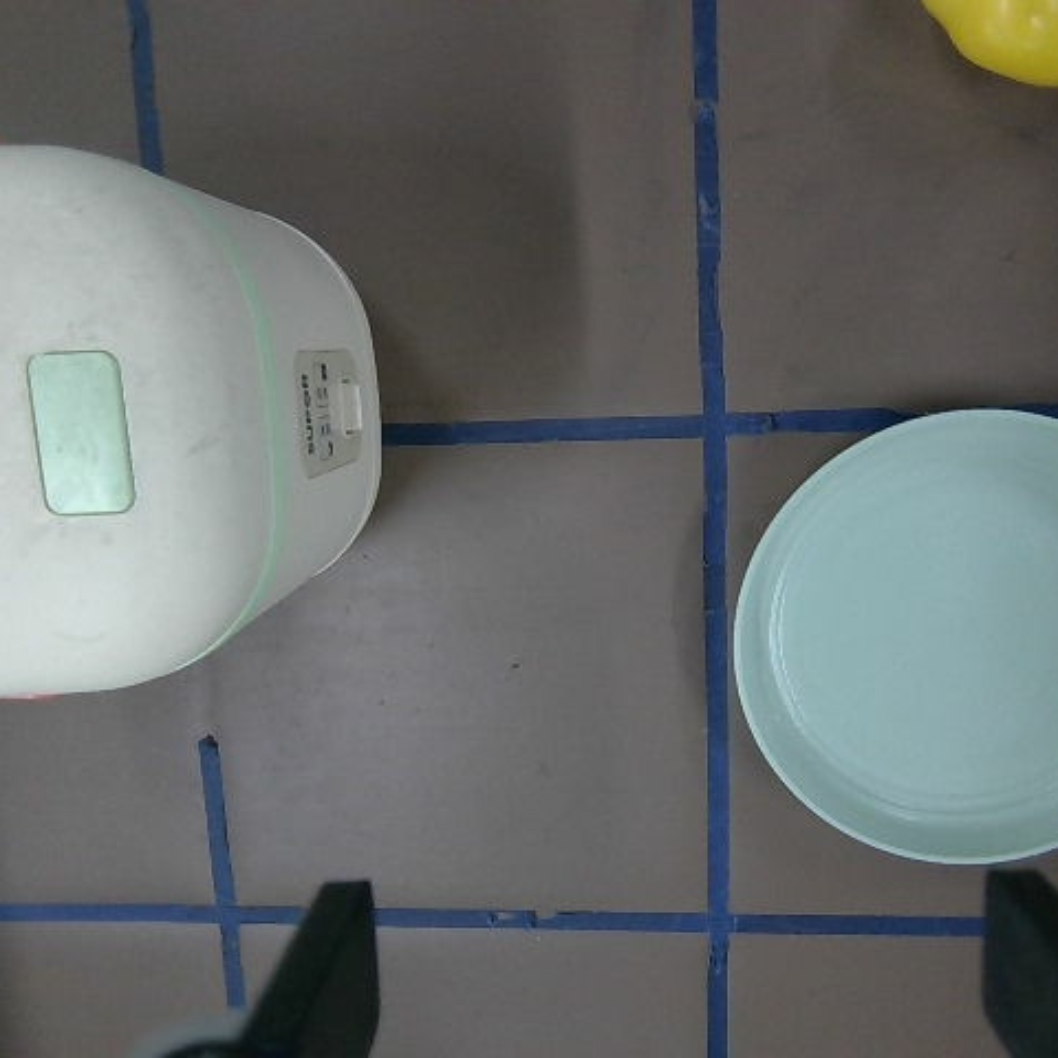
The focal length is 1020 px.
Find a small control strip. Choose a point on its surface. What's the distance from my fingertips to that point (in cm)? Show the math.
Where the fingertips would meet: at (675, 905), depth: about 16.0 cm
Small control strip: at (325, 373), depth: about 35.8 cm
Forward = object depth - fingertip depth = 35.8 - 16.0 = 19.8 cm
Right of the fingertips: about -11.0 cm
Down from the fingertips: about -11.2 cm
Distance = sqrt(forward^2 + right^2 + down^2) = sqrt(19.8^2 + (-11.0)^2 + (-11.2)^2) = 25.3 cm
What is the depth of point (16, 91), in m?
0.450
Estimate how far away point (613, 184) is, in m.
0.436
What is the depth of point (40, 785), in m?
0.509
